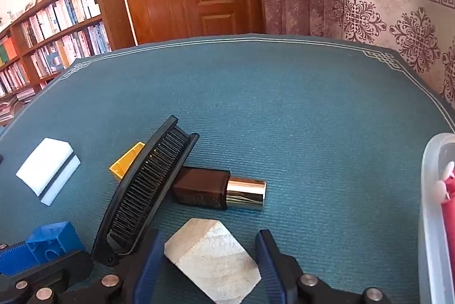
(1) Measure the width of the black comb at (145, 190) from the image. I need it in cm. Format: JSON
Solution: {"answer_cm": 2.8}
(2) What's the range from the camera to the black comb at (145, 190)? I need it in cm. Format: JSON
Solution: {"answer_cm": 13.5}
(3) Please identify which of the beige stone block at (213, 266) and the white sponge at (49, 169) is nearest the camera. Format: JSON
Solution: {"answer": "beige stone block"}
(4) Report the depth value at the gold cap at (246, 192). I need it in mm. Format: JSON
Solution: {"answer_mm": 134}
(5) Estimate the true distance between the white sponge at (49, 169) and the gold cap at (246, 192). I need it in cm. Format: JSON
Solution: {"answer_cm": 16.8}
